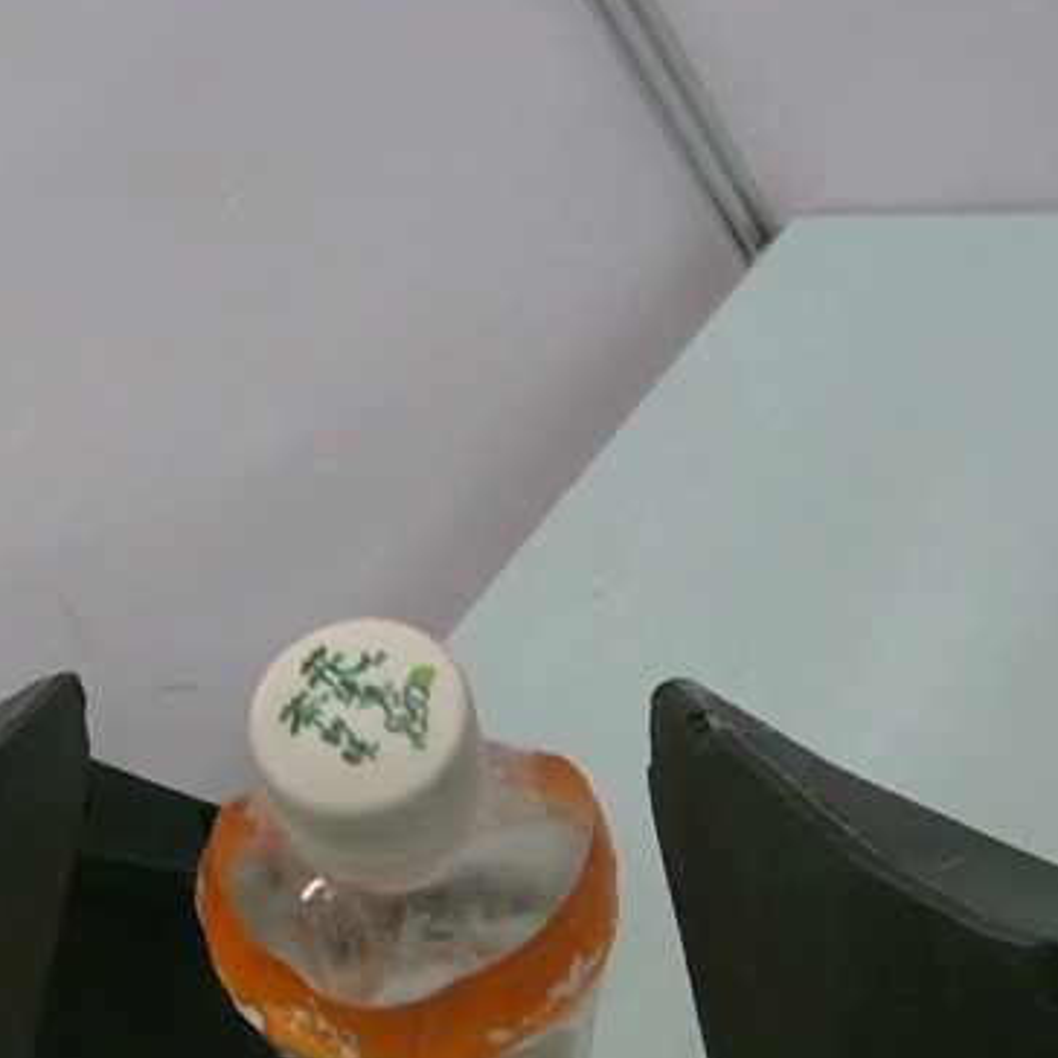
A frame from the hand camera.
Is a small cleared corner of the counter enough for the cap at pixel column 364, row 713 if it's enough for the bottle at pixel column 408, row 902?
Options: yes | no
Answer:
yes
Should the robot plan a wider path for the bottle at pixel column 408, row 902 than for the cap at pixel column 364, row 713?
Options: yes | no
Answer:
yes
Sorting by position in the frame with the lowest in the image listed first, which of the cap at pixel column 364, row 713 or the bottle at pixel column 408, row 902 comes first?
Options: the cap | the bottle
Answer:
the bottle
